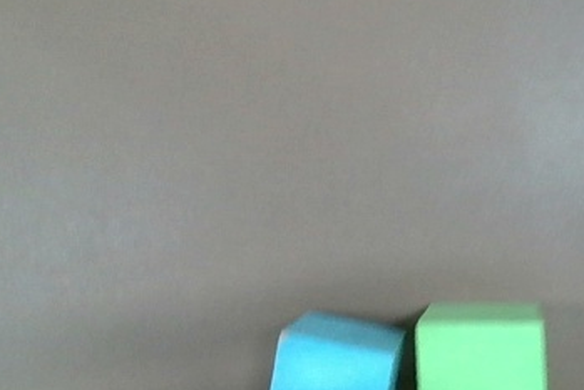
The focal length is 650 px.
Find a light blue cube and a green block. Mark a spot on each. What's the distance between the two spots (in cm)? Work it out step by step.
Light blue cube: pixel (335, 364), depth: about 31.6 cm
Green block: pixel (481, 352), depth: about 30.4 cm
Difference across the image: about 7.0 cm
Depth difference = 31.6 - 30.4 = 1.2 cm
Distance = sqrt(difference across the image^2 + depth difference^2) = sqrt(7.0^2 + 1.2^2) = 7.1 cm
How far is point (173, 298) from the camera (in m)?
0.390
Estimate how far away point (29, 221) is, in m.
0.403
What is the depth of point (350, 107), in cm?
37.3
